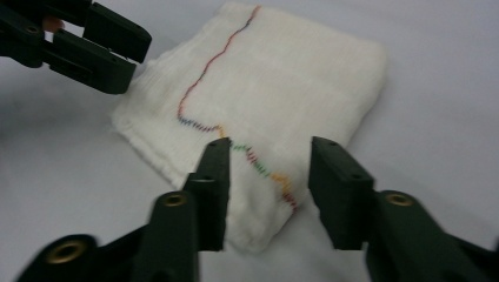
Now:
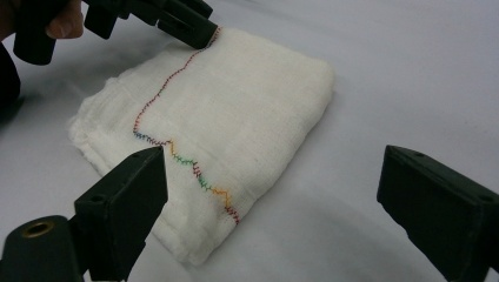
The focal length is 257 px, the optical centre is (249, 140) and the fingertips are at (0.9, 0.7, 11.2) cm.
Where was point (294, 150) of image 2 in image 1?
[350, 136]
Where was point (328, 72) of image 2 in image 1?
[382, 55]
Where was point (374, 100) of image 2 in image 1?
[430, 85]
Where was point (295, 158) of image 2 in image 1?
[351, 143]
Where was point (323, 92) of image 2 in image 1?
[378, 76]
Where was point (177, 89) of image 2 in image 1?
[220, 74]
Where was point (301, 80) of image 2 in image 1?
[354, 64]
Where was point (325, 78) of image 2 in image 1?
[379, 61]
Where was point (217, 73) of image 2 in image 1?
[261, 56]
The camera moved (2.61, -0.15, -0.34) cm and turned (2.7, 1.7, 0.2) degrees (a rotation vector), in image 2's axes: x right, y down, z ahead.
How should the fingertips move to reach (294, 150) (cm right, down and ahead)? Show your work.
In image 1: (350, 136)
Lens distortion: small
With the camera's turn undone = (350, 136) rotated by (-2.7, -1.7, -0.2) degrees = (341, 148)
Parallax in x = 341 − 294 = 47 px
Pixels from centre = 341 − 249 = 92 px
Depth = (focal length × move right − pixels from centre × move ahead) / parallax = (257 × 2.61 − 92 × (-0.34)) / 47 = (670.77 − (-31.28)) / 47 = 702.05 / 47 = 14.9 cm
Right of the camera = (x − centre x) × depth / focal length = (294 − 249) × 14.9 / 257 = 2.6 cm
Down from the camera = (y − centre y) × depth / focal length = (150 − 140) × 14.9 / 257 = 0.6 cm
From the fingertips = (right, down, depth) − fingertips = (2.6, 0.6, 14.9) − (0.9, 0.7, 11.2) = (1.7, -0.1, 3.7) cm
If I closed now, would that point be between the fingertips? no
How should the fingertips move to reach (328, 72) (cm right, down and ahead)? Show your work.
In image 1: (382, 55)
Lens distortion: small
With the camera's turn undone = (382, 55) rotated by (-2.7, -1.7, -0.2) degrees = (370, 69)
Parallax in x = 370 − 328 = 42 px
Pixels from centre = 370 − 249 = 121 px
Depth = (focal length × move right − pixels from centre × move ahead) / parallax = (257 × 2.61 − 121 × (-0.34)) / 42 = (670.77 − (-41.14)) / 42 = 711.91 / 42 = 17.0 cm
Right of the camera = (x − centre x) × depth / focal length = (328 − 249) × 17.0 / 257 = 5.2 cm
Down from the camera = (y − centre y) × depth / focal length = (72 − 140) × 17.0 / 257 = -4.5 cm
From the fingertips = (right, down, depth) − fingertips = (5.2, -4.5, 17.0) − (0.9, 0.7, 11.2) = (4.3, -5.2, 5.8) cm
If I closed now, would that point be between the fingertips? no
